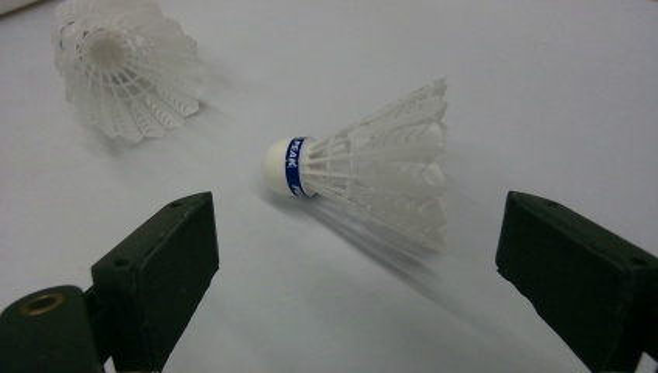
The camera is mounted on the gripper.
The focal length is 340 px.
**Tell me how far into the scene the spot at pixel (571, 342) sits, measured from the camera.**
about 0.072 meters

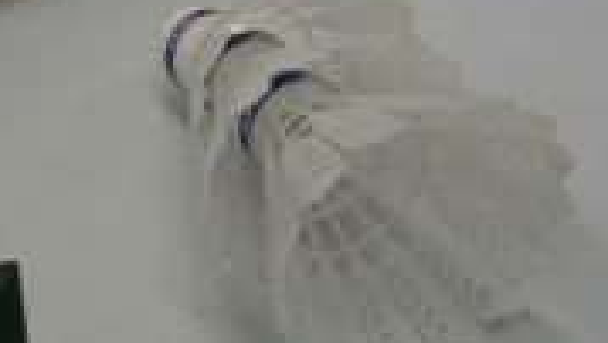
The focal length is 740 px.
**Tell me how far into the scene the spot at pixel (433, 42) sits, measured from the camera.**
about 0.243 meters

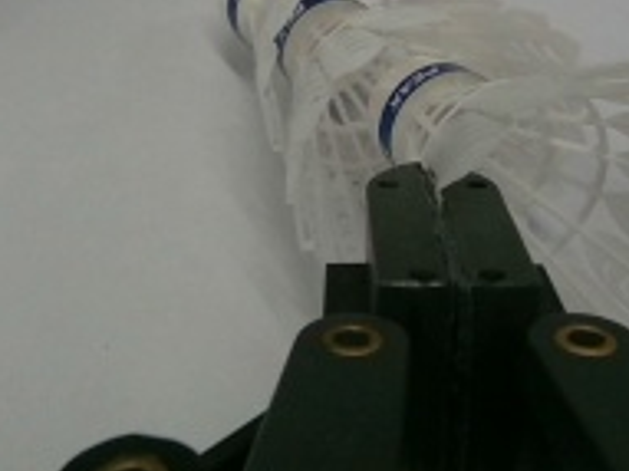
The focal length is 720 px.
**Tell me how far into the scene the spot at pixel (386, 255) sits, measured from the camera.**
about 0.079 meters

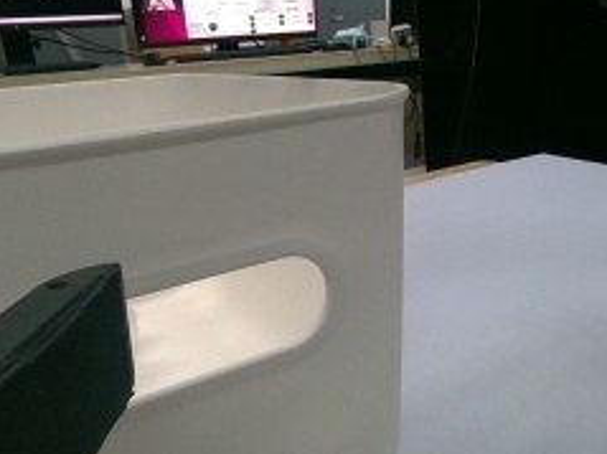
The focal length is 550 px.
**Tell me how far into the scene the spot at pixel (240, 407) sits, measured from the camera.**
about 0.147 meters

